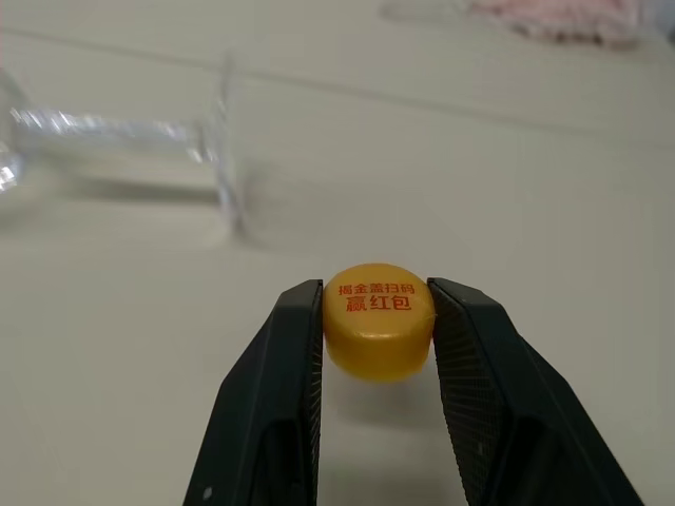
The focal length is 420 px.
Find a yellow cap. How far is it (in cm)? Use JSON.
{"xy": [380, 334], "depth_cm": 8.2}
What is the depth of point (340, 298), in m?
0.092
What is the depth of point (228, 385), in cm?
6.6
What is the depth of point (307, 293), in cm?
9.1
